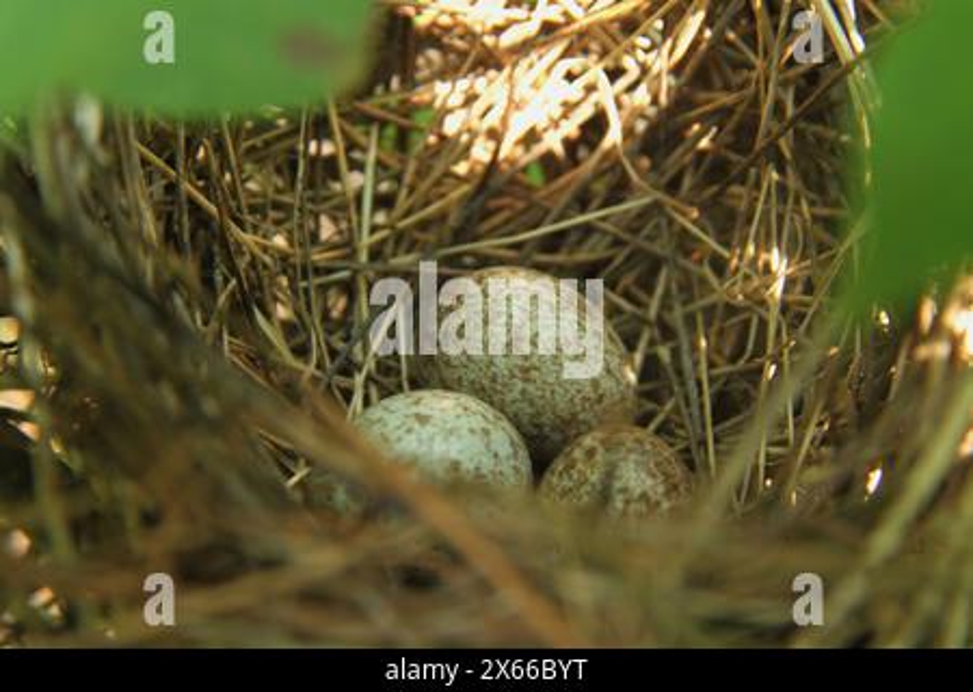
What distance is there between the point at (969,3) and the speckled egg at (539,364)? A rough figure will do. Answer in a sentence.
A string stretched from the point at (969,3) to the speckled egg at (539,364) would measure 74 mm.

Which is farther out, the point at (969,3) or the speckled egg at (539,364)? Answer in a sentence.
Between the point at (969,3) and the speckled egg at (539,364), the one lying at greater depth is the speckled egg at (539,364).

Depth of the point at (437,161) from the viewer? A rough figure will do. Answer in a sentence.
The camera's distance to the point at (437,161) comes out to 211 mm.

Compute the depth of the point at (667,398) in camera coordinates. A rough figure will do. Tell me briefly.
The depth of the point at (667,398) is 201 mm.

